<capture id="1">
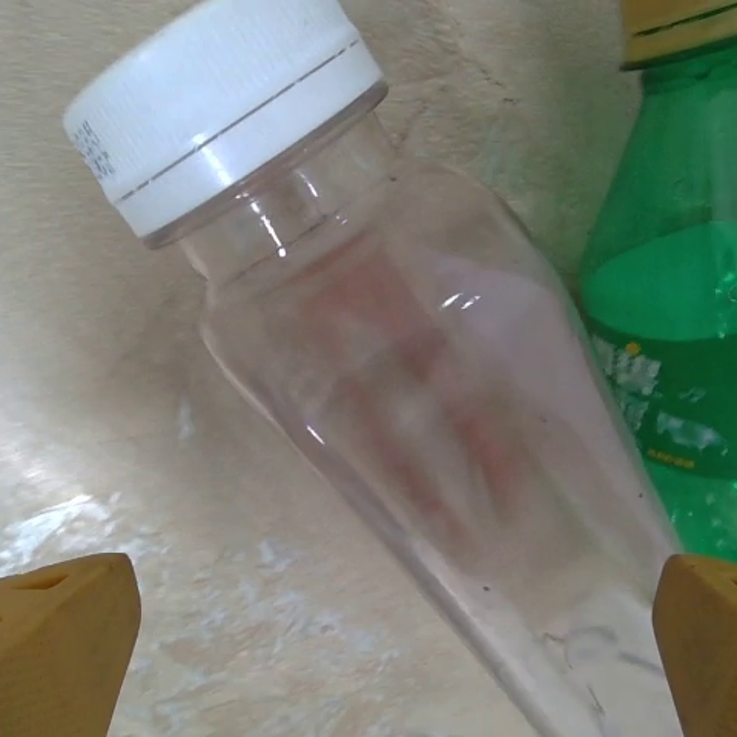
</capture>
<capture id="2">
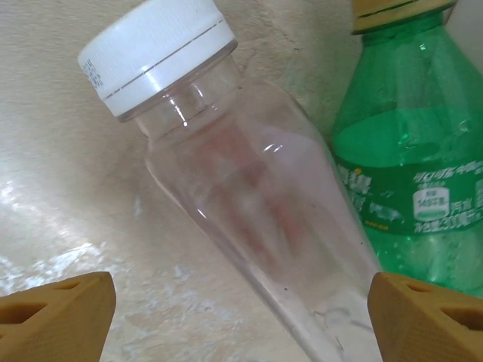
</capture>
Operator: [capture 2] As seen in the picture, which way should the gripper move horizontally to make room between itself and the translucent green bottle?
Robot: Left
